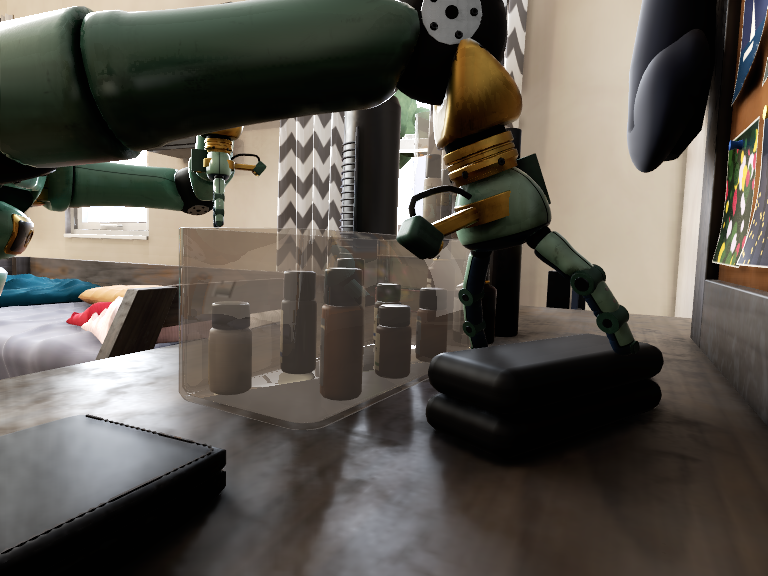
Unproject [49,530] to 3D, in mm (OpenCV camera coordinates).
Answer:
(-90, 65, 136)

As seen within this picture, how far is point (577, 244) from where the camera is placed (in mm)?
1752

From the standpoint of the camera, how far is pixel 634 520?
0.187 metres

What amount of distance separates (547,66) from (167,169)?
1401mm

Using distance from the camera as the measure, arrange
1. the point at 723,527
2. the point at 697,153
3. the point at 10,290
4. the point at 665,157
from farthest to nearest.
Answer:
the point at 10,290, the point at 697,153, the point at 665,157, the point at 723,527

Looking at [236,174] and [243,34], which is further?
[236,174]

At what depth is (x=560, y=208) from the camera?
5.803 ft

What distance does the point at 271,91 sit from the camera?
24.4cm

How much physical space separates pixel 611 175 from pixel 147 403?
171.6 cm

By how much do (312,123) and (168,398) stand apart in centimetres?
194.8

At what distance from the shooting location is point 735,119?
0.503 metres

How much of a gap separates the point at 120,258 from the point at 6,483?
9.375 ft

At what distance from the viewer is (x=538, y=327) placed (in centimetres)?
66.4

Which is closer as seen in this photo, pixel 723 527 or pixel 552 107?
pixel 723 527

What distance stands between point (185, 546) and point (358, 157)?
3.508 feet

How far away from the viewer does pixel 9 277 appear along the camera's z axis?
240.5 cm

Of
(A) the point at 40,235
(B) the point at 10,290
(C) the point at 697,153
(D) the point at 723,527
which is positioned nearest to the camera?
(D) the point at 723,527

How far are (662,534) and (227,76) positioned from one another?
258 mm

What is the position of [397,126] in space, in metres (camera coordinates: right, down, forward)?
(0.032, -0.377, 1.188)

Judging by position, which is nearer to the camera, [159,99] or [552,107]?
[159,99]

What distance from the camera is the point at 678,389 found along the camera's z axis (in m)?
0.375

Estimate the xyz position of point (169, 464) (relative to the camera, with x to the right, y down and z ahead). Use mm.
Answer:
(-76, 62, 180)

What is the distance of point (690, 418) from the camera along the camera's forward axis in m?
0.308
